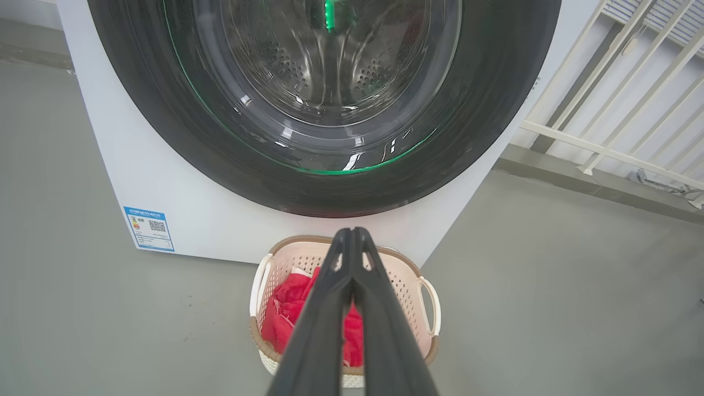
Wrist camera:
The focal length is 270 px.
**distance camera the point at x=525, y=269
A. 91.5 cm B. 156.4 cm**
A

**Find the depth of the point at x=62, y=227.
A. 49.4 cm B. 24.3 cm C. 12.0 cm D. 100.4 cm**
A

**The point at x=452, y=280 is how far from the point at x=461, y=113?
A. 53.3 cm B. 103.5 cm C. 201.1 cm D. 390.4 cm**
A

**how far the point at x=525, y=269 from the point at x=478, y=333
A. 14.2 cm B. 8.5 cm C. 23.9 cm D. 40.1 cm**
D

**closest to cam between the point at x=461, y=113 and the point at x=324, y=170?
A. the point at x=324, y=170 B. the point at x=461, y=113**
B

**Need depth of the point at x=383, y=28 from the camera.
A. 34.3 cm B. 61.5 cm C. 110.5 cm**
A

